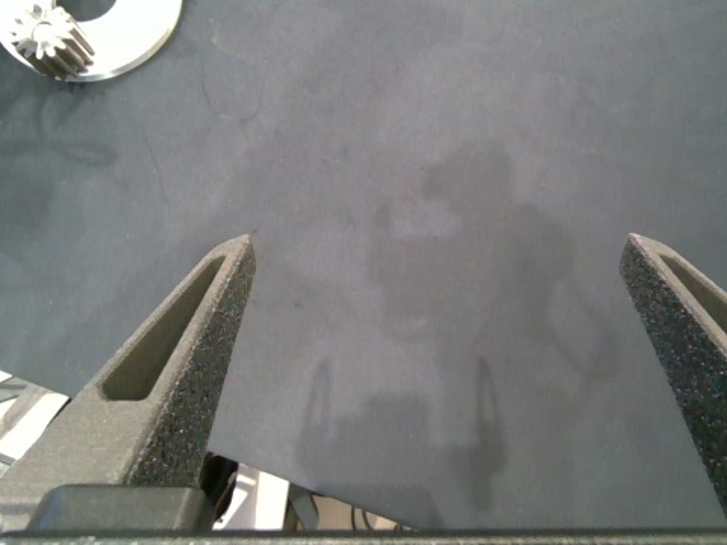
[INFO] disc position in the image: (129,37)
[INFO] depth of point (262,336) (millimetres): 328
